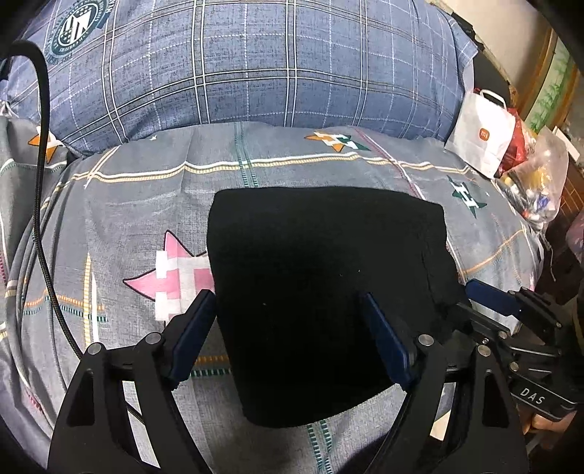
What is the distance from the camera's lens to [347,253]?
0.465 feet

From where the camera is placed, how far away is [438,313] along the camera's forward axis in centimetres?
13.1

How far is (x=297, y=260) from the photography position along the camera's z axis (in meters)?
0.135

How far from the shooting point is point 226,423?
11.1 centimetres

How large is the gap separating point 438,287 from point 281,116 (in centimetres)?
37.9

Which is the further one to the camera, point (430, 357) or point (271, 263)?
point (271, 263)

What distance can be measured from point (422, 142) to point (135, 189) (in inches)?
23.38

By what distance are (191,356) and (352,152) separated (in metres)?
0.327

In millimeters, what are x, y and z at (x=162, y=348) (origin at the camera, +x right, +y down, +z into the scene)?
(-46, 40, 66)

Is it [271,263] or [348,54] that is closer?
[271,263]

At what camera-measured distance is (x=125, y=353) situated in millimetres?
61

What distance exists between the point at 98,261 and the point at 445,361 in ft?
0.816

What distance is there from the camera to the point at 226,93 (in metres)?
0.306

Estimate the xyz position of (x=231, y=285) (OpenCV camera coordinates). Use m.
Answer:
(-0.033, 0.026, 0.125)

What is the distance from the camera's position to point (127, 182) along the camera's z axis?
216mm

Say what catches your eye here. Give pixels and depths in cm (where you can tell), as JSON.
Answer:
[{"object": "white paper bag", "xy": [481, 135]}, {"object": "grey patterned bedsheet", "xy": [139, 204], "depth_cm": 19.8}, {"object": "large blue plaid pillow", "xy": [248, 65], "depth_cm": 28.4}, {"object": "black pants", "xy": [321, 276], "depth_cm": 13.2}, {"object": "black cable", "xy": [40, 182]}]

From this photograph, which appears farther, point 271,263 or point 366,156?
point 366,156

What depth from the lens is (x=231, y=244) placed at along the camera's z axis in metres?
0.137
